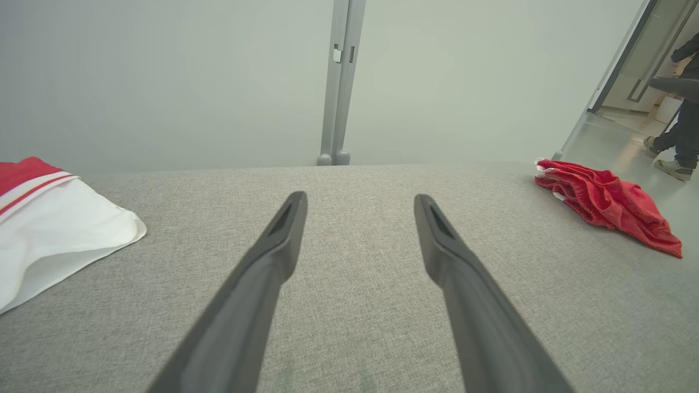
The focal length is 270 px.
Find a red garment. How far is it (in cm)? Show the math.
Location: (605, 204)
Edges: (603, 226), (621, 180)
Span in pixels = √((621 - 603)² + (226 - 180)²) = 49 px
Actual span ≈ 6.2 cm
Depth = focal length × actual span / span in pixels = 270 × 6.2 / 49 = 34.2 cm
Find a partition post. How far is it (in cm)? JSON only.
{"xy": [339, 82], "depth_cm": 61.2}
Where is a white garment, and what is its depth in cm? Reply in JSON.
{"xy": [55, 235], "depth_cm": 18.5}
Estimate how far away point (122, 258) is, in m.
0.19
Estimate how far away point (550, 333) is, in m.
0.20
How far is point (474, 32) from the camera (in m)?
0.65
